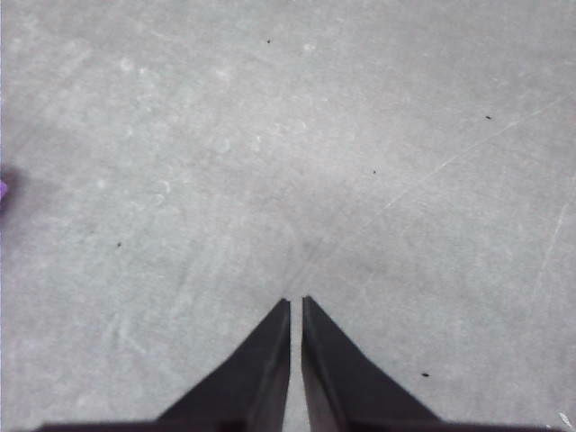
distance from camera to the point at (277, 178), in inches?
13.7
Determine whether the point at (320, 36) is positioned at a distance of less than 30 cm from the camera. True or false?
False
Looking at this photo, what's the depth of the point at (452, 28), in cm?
43.2
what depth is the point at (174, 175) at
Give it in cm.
34.0
